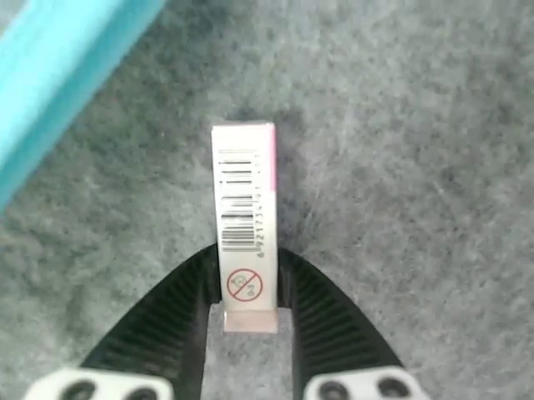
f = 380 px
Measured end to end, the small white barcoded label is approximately 2.5in.
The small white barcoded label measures 0.7in across.
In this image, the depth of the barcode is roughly 4.1in.
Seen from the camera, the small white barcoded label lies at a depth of 4.0in.
